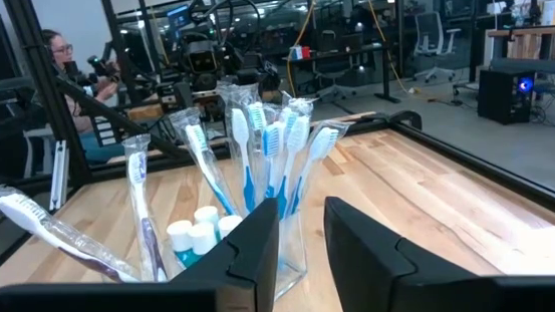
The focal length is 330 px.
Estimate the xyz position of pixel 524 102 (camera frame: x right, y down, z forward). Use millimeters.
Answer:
(2363, -508, 3103)

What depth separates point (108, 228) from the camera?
1.703ft

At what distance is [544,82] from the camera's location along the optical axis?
10.119 feet

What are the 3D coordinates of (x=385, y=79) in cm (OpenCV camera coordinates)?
(158.7, -111.5, 478.6)

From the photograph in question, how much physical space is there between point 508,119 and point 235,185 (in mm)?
3462

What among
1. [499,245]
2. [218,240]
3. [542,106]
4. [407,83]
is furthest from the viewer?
[407,83]

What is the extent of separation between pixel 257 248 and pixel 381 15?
17.144 ft

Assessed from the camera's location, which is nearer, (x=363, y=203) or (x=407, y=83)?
(x=363, y=203)

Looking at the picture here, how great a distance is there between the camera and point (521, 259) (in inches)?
12.94

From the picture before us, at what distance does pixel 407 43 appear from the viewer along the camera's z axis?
495.5 cm

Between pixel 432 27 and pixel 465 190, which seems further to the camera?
pixel 432 27

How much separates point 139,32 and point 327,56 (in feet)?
7.512

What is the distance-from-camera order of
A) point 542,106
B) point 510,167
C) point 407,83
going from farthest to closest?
1. point 407,83
2. point 542,106
3. point 510,167

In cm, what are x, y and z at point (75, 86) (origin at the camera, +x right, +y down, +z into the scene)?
(-41.9, -14.4, 67.4)

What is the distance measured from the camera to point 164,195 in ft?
2.017

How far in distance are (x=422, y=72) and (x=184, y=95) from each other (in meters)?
5.337

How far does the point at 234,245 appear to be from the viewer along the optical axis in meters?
0.071

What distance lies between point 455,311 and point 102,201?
68.8cm

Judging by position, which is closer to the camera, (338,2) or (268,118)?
(268,118)

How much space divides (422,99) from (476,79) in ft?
2.634

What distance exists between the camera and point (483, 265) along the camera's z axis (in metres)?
0.329

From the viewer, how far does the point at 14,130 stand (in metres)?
0.796

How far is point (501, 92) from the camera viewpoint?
3154 millimetres
